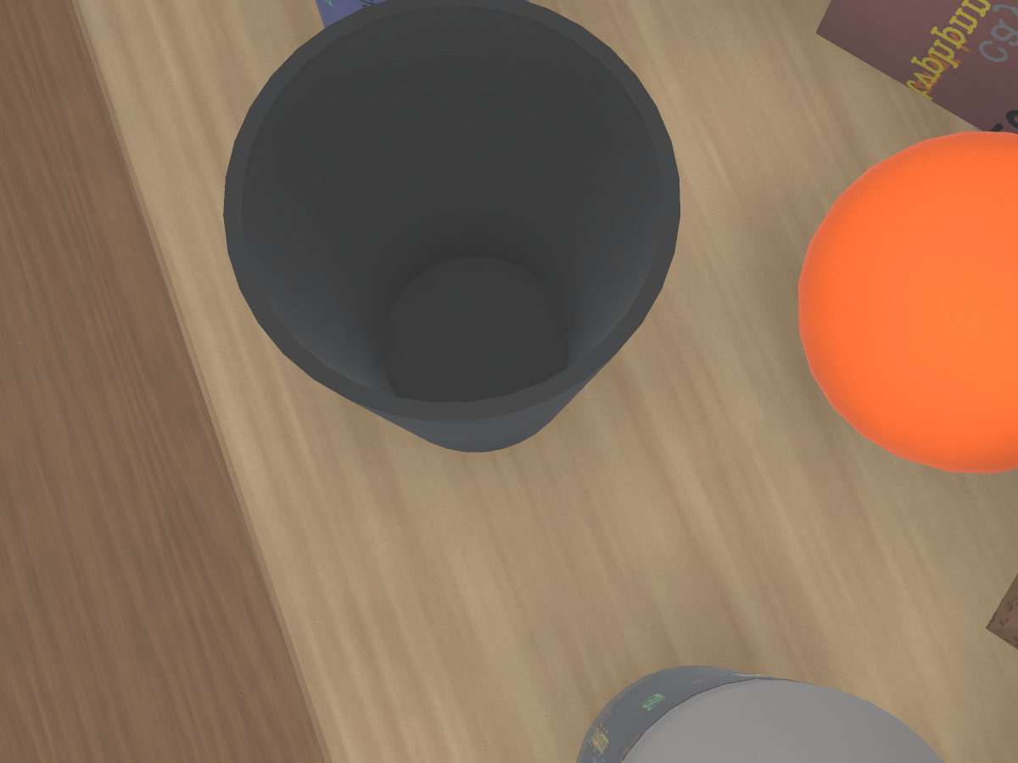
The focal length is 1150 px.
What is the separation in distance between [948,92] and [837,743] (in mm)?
196

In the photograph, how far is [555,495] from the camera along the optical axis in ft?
0.94

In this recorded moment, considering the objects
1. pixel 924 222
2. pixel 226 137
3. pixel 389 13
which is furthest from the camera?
pixel 226 137

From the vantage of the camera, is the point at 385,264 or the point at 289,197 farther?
the point at 385,264

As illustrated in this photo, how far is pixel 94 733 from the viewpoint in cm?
108.7

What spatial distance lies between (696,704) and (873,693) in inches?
4.40

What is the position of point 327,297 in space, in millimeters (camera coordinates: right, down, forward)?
(-38, -18, 241)

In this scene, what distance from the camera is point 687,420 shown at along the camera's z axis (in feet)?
0.95

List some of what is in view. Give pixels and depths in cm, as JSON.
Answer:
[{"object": "cup", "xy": [453, 214], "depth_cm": 27.2}]

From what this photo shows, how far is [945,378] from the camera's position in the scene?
230 mm

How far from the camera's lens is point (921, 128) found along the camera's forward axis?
0.31 metres

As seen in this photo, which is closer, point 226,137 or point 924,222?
point 924,222

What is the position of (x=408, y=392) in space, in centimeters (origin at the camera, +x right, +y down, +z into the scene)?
(-2.5, 0.3, 28.8)

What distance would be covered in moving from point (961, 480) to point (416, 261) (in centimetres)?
14.6

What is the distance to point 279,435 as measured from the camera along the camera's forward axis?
290mm

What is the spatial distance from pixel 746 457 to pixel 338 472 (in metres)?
0.10

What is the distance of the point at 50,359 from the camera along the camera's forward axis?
1165 millimetres

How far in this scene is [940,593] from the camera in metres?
0.28
